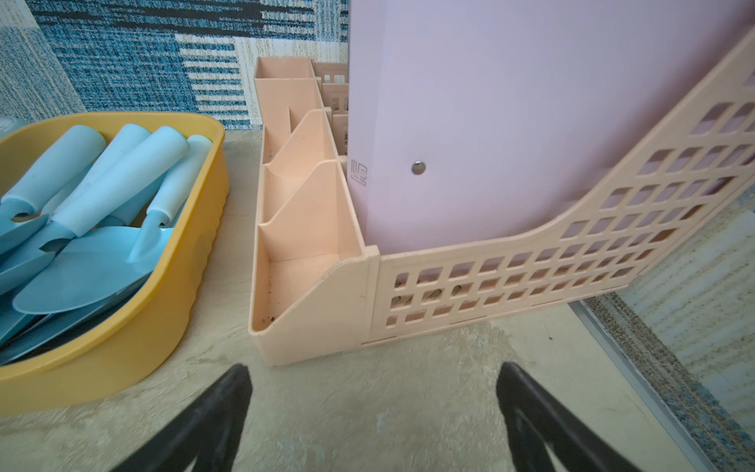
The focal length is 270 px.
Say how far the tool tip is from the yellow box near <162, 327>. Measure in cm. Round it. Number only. 14
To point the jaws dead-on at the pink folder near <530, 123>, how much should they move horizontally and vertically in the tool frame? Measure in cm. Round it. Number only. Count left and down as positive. (-8, -7)
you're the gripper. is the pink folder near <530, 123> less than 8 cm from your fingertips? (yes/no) No.
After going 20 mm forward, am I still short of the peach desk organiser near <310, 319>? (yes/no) Yes.
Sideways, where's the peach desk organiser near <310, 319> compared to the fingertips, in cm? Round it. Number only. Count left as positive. 4
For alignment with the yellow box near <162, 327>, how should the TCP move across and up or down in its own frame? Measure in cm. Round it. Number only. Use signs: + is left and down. (13, 3)
